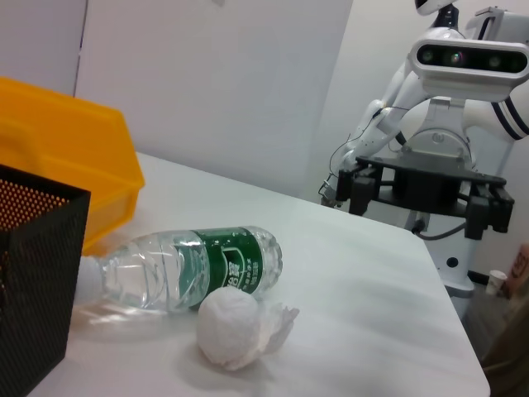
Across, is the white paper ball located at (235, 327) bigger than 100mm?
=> No
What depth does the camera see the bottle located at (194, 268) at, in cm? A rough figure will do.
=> It's about 38cm away.
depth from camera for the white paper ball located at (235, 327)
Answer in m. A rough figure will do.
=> About 0.33m.
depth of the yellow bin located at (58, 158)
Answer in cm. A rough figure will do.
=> The yellow bin located at (58, 158) sits about 49cm away.
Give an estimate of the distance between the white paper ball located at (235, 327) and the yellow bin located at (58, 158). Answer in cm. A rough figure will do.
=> Best guess: 27cm.
